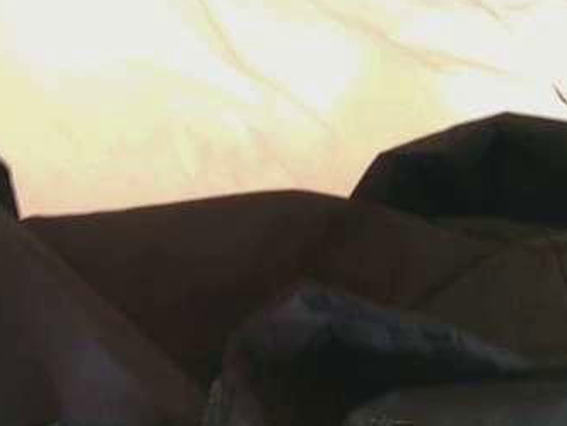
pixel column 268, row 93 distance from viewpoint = 593 mm
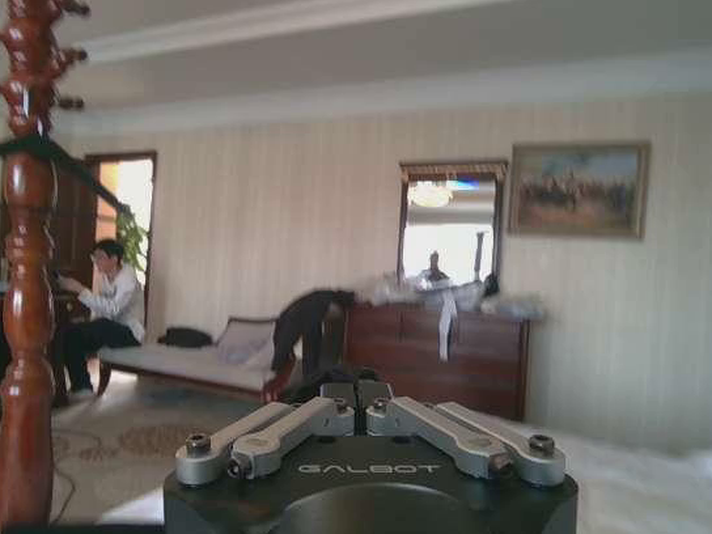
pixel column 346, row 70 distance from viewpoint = 3675 mm
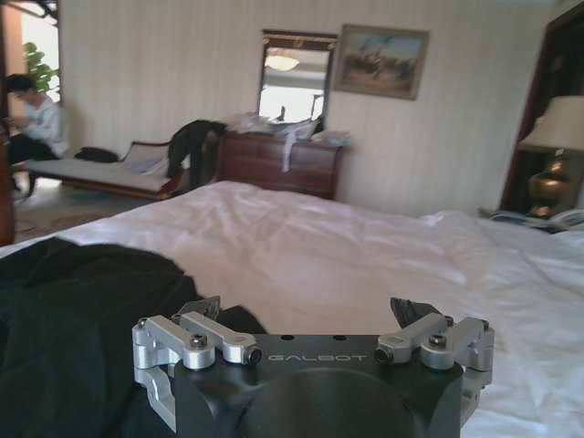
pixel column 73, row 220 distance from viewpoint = 3047 mm
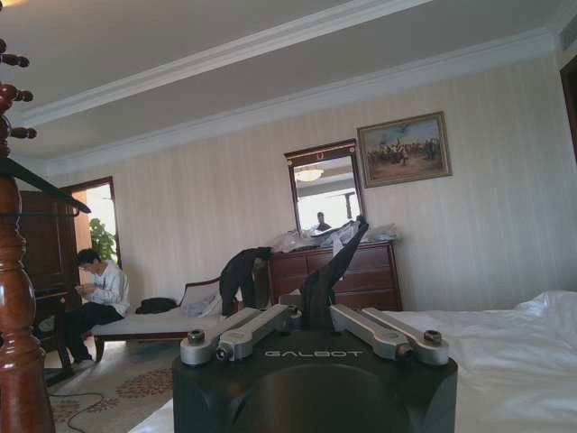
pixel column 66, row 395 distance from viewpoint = 2802 mm
